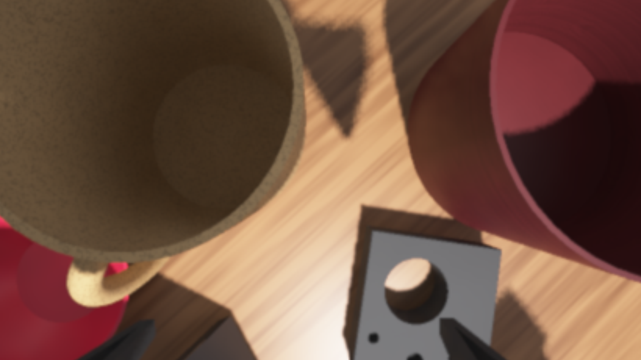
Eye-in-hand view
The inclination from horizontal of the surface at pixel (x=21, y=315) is 40 degrees.
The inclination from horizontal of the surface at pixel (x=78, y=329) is 42 degrees.
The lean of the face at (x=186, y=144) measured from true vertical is 90 degrees.
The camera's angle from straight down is 1 degree.
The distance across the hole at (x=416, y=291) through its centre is 0.04 m.
